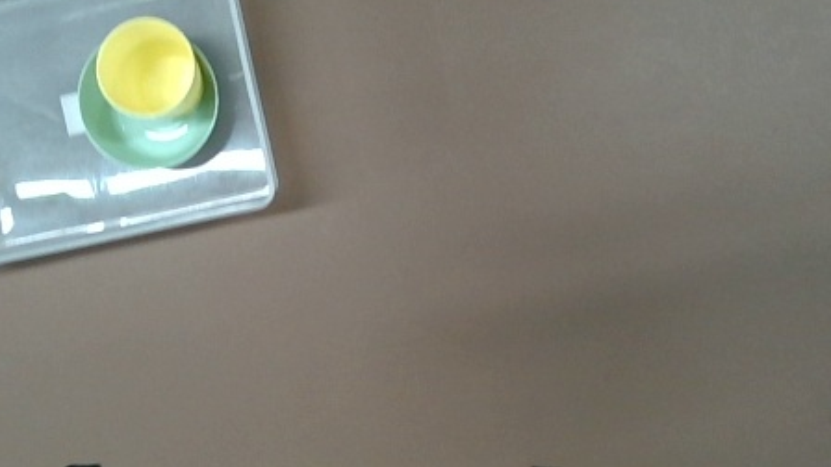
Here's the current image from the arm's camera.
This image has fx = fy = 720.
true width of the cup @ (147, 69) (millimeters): 76
